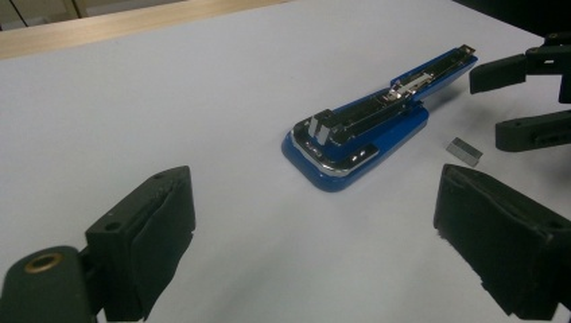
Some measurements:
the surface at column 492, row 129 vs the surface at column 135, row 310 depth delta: 20.1 cm.
